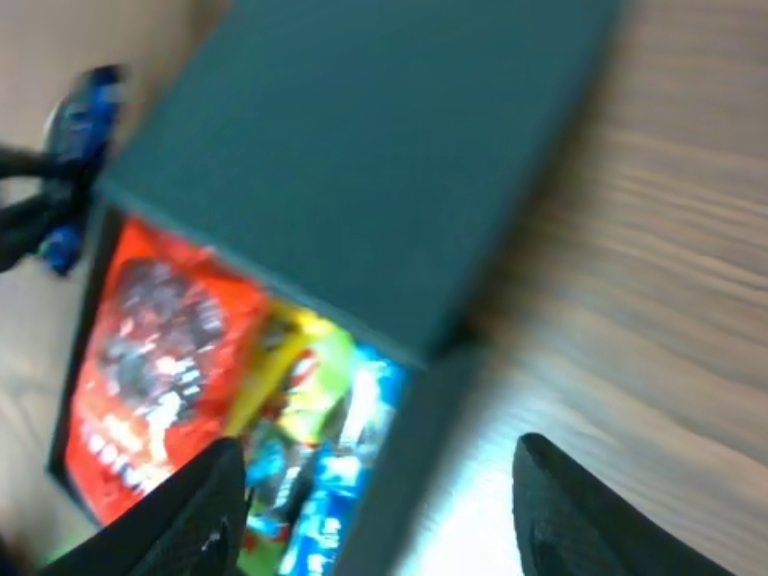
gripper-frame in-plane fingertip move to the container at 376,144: 0.001 meters right / 0.033 meters up
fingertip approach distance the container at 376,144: 0.157 meters
